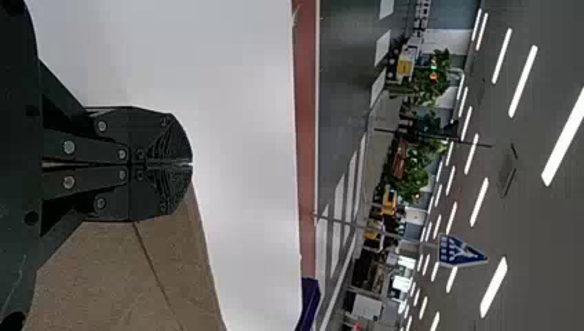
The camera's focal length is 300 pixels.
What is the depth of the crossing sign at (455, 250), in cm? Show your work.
Real span: about 45.3 cm
Edges: (438, 250), (478, 250)
Span in pixels = 478 - 438 = 40 px
Depth = focal length * real span / span in pixels = 300 * 45.3 / 40 = 339.8 cm
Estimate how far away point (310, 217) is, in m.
4.07
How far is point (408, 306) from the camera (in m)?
10.90
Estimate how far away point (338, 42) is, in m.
3.73
